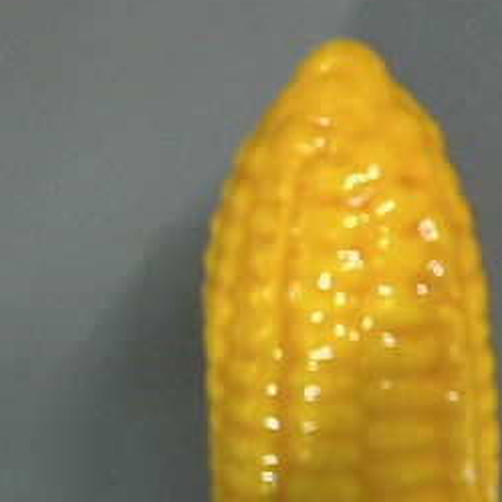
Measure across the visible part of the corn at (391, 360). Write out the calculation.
Physical span ≈ 4.0 cm
Endpoints: (207, 366), (492, 357)
Apparent span = √((492 - 207)² + (366 - 357)²) = 285 px
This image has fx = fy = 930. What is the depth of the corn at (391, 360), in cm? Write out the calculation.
Depth = focal length · physical span / apparent span = 930 · 4.0 / 285 = 13.1 cm
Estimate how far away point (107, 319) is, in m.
0.202
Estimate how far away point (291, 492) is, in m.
0.124
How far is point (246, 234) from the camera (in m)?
0.132
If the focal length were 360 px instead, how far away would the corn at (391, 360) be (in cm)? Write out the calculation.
Depth = focal length · physical span / apparent span = 360 · 4.0 / 285 = 5.1 cm
